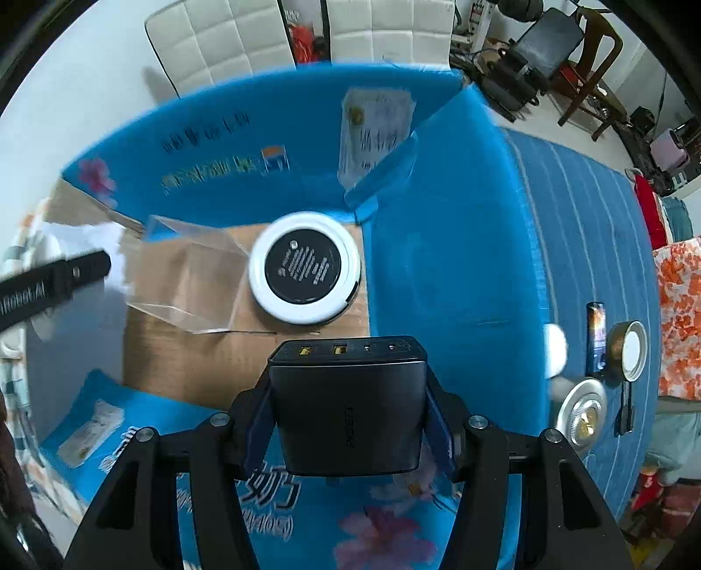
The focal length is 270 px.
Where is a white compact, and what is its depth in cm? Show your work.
Location: (305, 260)
Edges: (304, 211), (304, 324)
Span in pixels = 324 - 211 = 113 px
Actual span: about 7.1 cm
Depth = focal length * actual span / span in pixels = 270 * 7.1 / 113 = 17.0 cm
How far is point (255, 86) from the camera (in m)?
0.104
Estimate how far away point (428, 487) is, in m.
0.114
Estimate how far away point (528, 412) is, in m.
0.078
